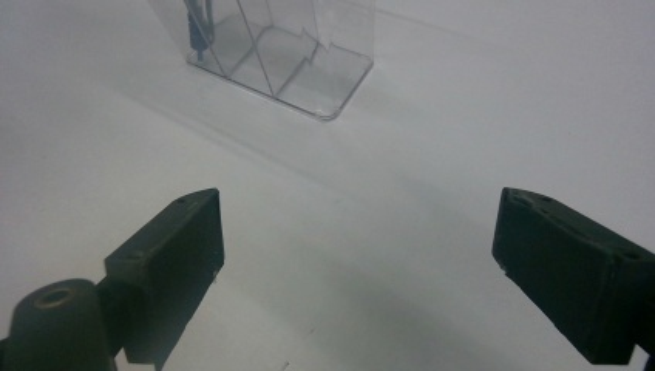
Q: The spot at (215, 107) or the spot at (155, 232): which one is nearer the camera?
A: spot at (155, 232)
Q: Is the spot at (27, 17) or is the spot at (437, 331) the farther one from the camera?
A: spot at (27, 17)
Q: What depth does the camera see the spot at (614, 249) at, in cm?
A: 6.3
